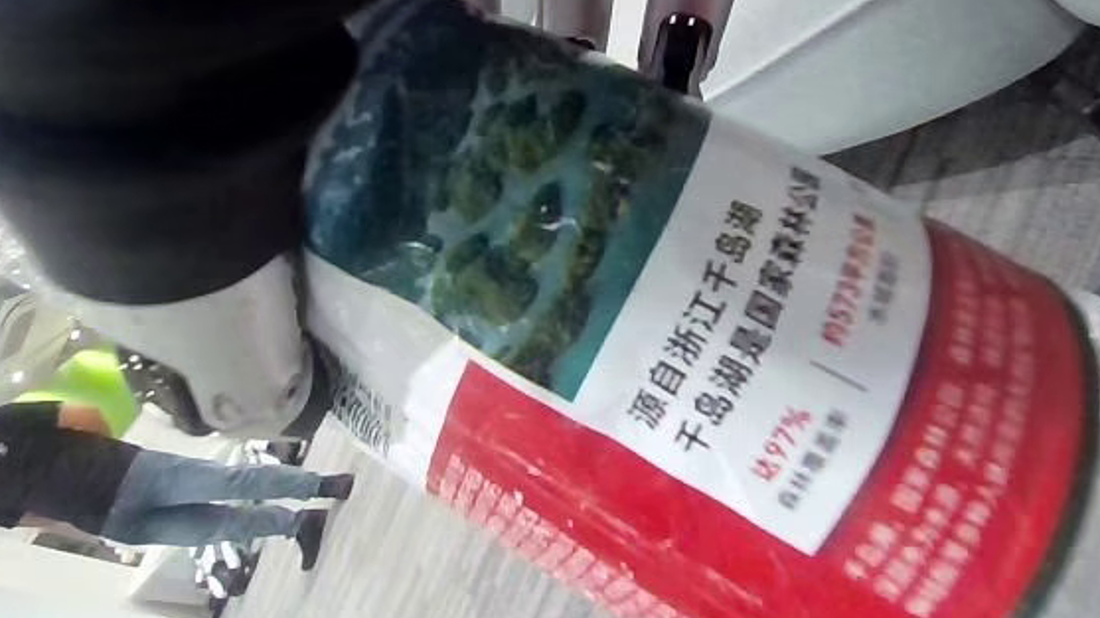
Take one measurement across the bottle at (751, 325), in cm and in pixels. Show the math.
Real size ≈ 6.6 cm
Endpoints: (610, 607), (830, 168)
Size in pixels = √((830 − 610)² + (607 − 168)²) = 491 px
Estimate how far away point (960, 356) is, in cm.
6.9
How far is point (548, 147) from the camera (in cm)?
7.8
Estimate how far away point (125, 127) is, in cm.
4.8
